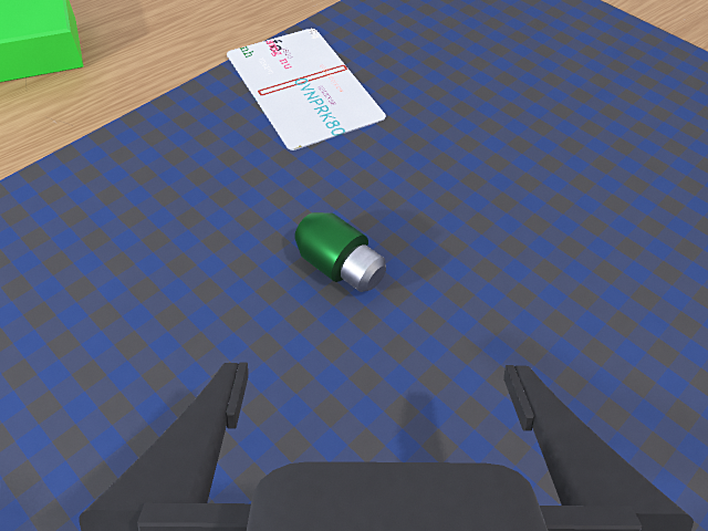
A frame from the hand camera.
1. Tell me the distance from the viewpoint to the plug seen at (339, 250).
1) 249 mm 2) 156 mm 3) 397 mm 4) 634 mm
1)
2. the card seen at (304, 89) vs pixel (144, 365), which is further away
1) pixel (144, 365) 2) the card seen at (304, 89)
2)
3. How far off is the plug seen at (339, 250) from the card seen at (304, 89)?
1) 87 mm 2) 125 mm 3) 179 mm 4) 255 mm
2)
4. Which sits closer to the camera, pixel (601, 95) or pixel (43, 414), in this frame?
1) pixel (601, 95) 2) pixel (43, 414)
2)
